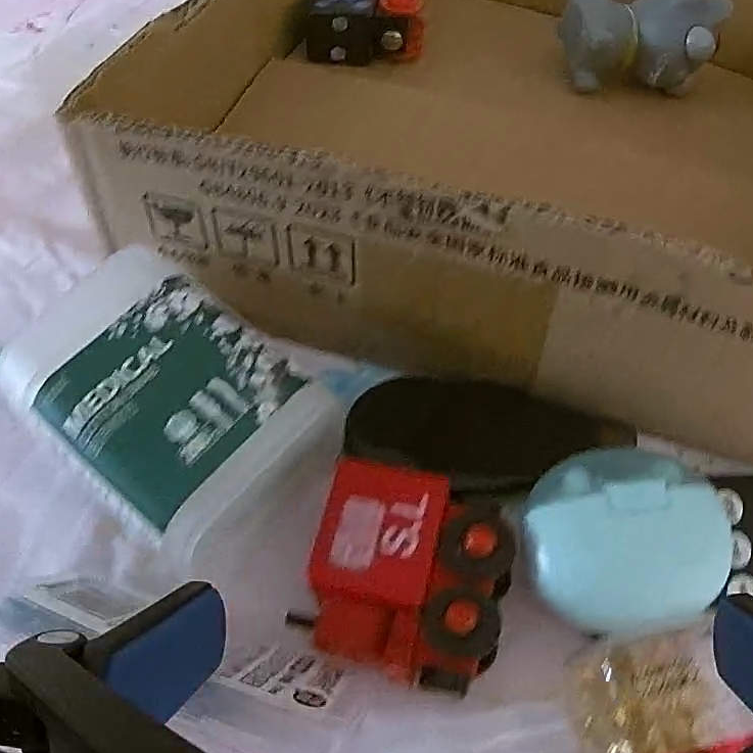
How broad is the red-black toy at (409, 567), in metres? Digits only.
0.047
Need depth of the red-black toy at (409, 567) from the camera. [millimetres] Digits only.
180
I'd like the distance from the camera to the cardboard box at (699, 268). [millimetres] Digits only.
173
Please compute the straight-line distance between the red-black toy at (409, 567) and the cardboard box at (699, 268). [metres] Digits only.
0.099
